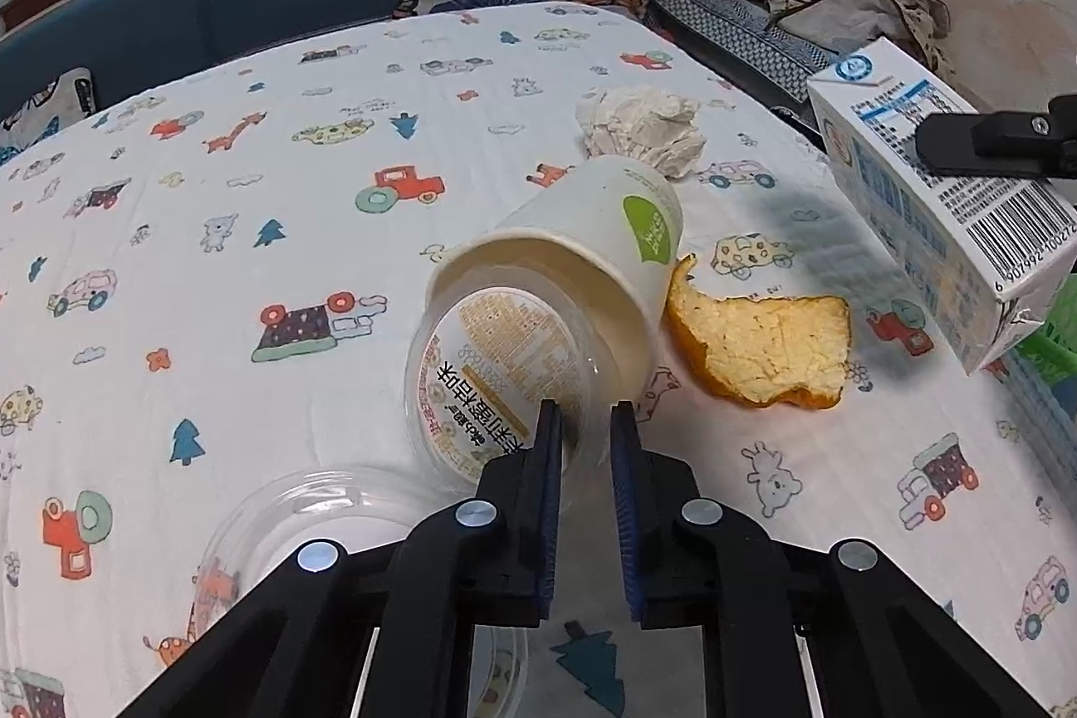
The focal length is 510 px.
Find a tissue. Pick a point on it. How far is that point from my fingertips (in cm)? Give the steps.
Where the fingertips would meet: at (579, 421), depth: about 13.1 cm
Tissue: at (633, 122), depth: about 23.3 cm
Ahead = object depth - fingertip depth = 23.3 - 13.1 = 10.2 cm
Right of the fingertips: about 2.6 cm
Down from the fingertips: about -11.3 cm
Straight-line distance = sqrt(ahead^2 + right^2 + down^2) = sqrt(10.2^2 + 2.6^2 + (-11.3)^2) = 15.4 cm
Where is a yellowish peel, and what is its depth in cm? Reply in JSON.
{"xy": [768, 351], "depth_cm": 17.1}
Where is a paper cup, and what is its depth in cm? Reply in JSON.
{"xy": [602, 231], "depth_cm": 13.3}
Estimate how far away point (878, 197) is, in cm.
14.8
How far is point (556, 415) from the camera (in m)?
0.116
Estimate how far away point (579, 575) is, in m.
0.133
